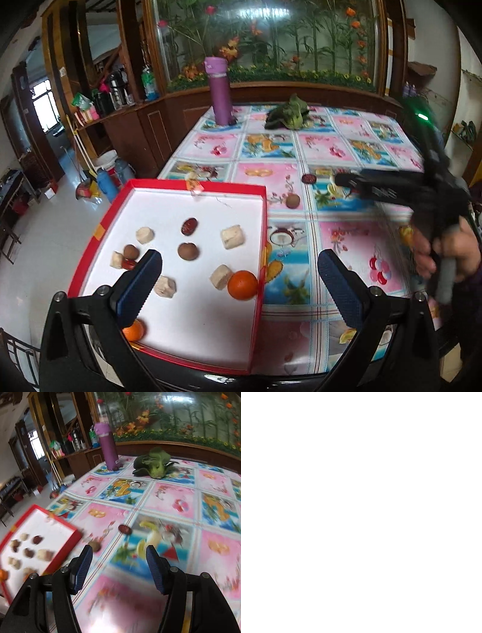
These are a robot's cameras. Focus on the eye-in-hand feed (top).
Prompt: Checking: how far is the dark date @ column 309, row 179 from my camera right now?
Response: 0.319 m

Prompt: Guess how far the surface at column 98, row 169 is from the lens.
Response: 1.304 m

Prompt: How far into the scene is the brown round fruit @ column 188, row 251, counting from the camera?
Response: 0.217 m

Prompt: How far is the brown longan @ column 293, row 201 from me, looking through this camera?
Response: 0.283 m

